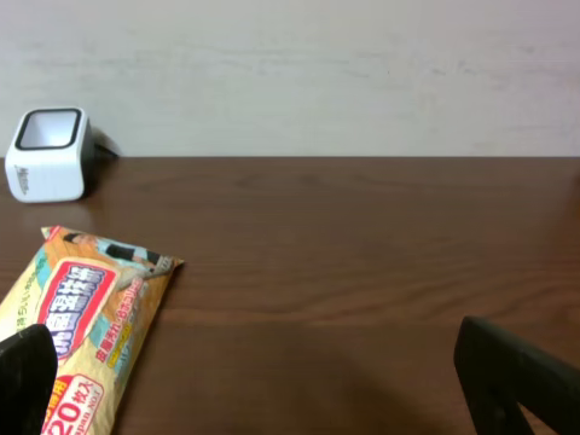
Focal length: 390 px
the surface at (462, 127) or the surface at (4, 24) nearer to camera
That would be the surface at (4, 24).

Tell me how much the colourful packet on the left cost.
I can't tell what the packet cost from this photo.

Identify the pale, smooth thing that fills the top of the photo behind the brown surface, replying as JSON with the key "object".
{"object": "wall"}

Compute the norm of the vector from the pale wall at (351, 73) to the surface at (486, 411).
Roughly 53.3 centimetres.

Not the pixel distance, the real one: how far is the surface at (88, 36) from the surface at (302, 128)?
Just about 32.2 centimetres.

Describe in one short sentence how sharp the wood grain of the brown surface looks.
The wood grain looks soft and slightly blurred.

